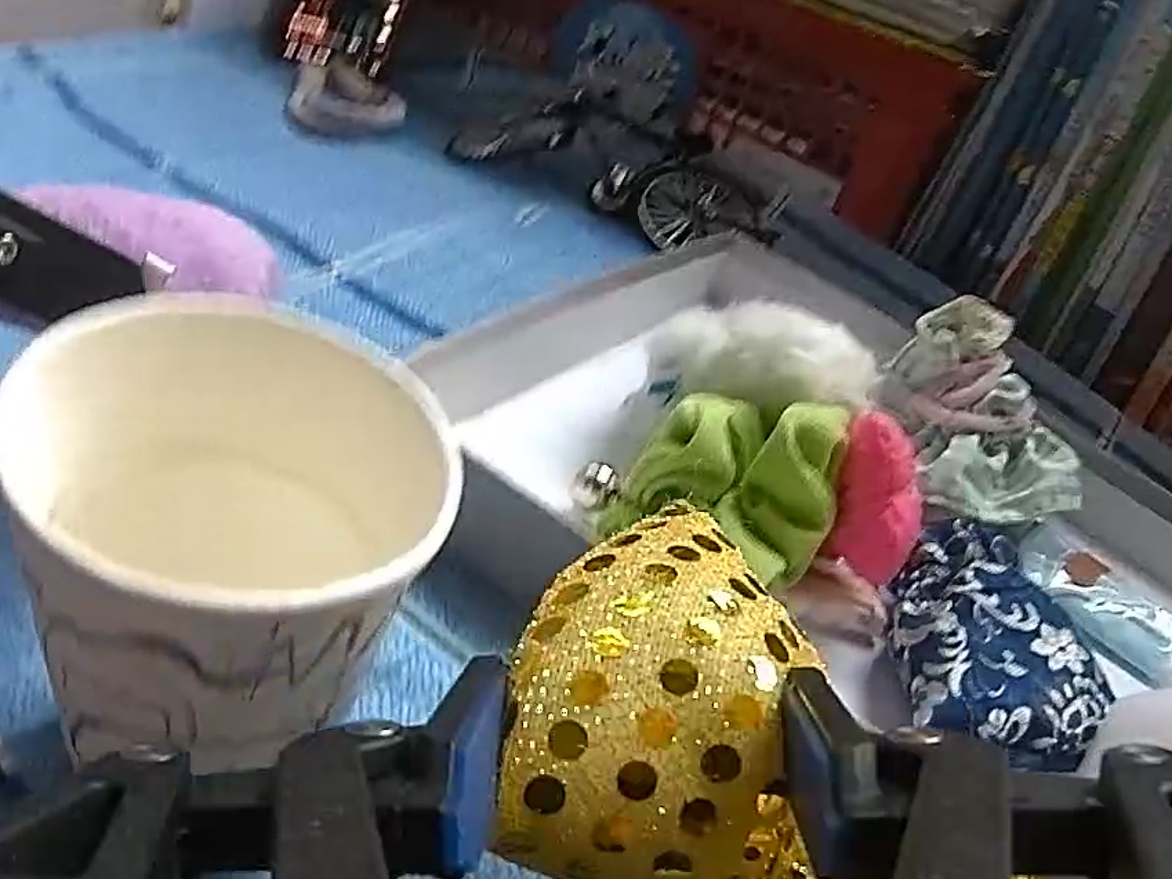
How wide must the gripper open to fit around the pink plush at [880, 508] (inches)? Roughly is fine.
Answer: Maybe 1 inch.
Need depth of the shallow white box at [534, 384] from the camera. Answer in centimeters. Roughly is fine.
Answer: The depth is 35 centimeters.
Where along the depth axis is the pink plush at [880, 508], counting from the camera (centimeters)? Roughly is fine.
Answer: The depth is 28 centimeters.
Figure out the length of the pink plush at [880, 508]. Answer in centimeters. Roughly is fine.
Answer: Estimated 4 centimeters.
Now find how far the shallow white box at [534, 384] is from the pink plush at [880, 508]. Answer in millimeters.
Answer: Around 131 millimeters, point to point.
